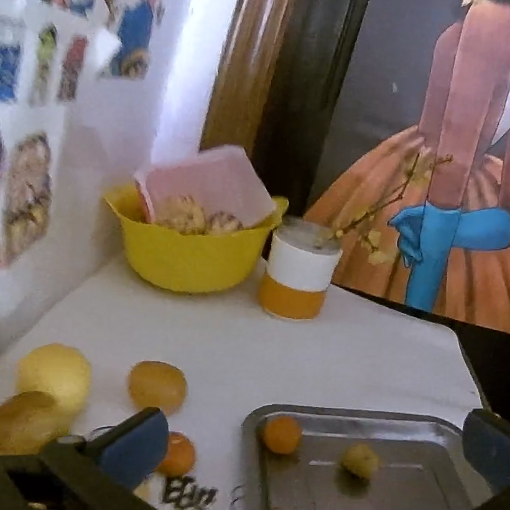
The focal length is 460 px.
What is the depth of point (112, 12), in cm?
35.1
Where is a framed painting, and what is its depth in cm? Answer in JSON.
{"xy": [486, 118], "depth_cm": 77.5}
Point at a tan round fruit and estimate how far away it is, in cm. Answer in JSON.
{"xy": [158, 384], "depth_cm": 33.0}
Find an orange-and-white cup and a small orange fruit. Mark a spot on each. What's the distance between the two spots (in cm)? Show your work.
Orange-and-white cup: at (298, 273), depth ≈ 52.1 cm
Small orange fruit: at (282, 433), depth ≈ 34.2 cm
Difference in the image plane ≈ 13.1 cm
Depth difference = 52.1 - 34.2 = 17.9 cm
Distance = √(difference in the image plane² + depth difference²) = √(13.1² + 17.9²) = 22.2 cm
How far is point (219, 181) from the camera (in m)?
0.524
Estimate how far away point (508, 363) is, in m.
0.989
